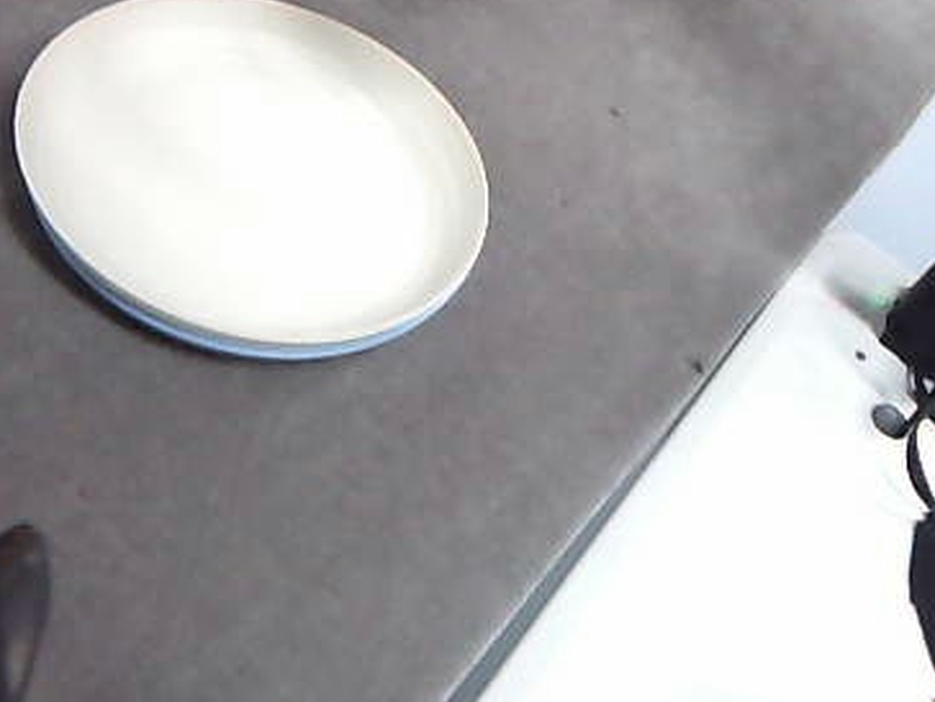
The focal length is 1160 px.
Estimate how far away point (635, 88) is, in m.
0.671
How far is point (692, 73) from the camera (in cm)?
69.6
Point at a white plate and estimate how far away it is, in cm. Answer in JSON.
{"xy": [250, 165], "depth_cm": 53.4}
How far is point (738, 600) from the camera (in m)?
0.494
